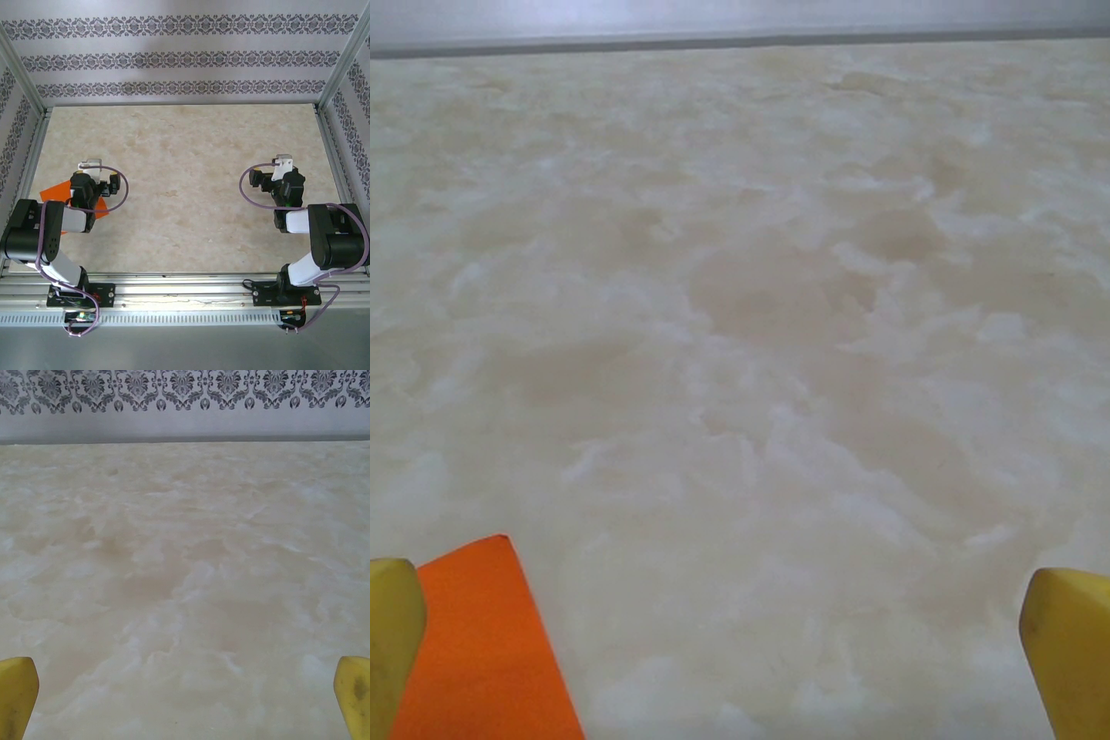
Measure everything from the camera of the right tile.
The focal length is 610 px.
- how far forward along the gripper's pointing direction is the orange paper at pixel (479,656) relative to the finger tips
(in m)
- Something like 0.033 metres.
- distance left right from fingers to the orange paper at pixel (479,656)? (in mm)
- 59 millimetres left, more or less.
